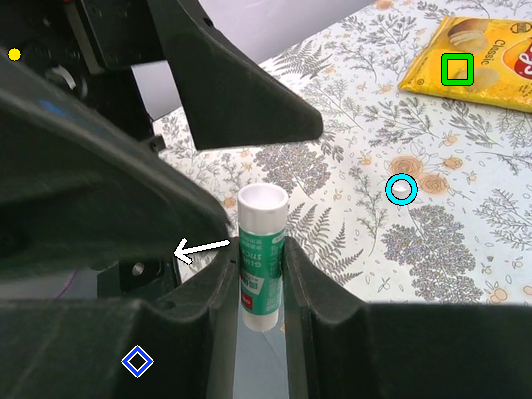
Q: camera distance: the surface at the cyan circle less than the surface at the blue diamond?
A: no
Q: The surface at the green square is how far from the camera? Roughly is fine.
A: approx. 448 mm
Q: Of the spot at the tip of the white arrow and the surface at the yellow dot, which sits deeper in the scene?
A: the surface at the yellow dot
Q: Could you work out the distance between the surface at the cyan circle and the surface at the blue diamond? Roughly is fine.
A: approx. 400 mm
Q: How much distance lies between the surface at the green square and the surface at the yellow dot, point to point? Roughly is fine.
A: approx. 501 mm
